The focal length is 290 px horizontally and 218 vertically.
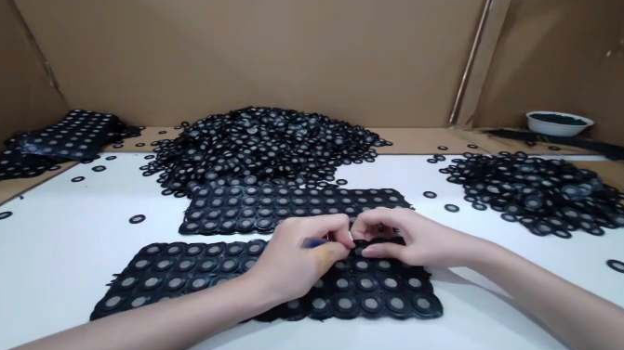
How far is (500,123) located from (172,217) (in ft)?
2.431

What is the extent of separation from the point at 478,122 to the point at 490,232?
45.0 centimetres

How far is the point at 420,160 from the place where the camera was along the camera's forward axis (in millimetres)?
551

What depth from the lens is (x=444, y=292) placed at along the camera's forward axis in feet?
0.960

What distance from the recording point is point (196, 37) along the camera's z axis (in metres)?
0.558

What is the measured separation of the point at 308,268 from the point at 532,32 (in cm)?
72.9

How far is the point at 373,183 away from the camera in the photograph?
18.67 inches

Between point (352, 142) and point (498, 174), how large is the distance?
0.834ft

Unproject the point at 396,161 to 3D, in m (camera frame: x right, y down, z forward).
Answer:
(0.158, -0.035, 0.548)

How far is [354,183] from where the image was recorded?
472mm

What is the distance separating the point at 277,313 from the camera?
27.4 cm

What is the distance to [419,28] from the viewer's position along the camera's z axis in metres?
0.549

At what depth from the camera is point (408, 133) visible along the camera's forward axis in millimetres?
685

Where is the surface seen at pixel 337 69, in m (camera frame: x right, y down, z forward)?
(0.057, -0.306, 0.605)

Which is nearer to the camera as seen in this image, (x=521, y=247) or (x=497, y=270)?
(x=497, y=270)

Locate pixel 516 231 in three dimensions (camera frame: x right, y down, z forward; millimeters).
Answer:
(249, 89, 374)

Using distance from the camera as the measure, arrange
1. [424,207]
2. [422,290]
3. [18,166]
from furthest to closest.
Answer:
1. [18,166]
2. [424,207]
3. [422,290]

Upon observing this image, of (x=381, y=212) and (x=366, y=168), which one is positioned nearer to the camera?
(x=381, y=212)

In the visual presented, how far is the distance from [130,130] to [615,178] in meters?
0.953

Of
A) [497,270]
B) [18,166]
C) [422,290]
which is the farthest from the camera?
[18,166]

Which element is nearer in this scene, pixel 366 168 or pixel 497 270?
pixel 497 270

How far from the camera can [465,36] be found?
0.565 meters

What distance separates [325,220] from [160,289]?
0.176 metres
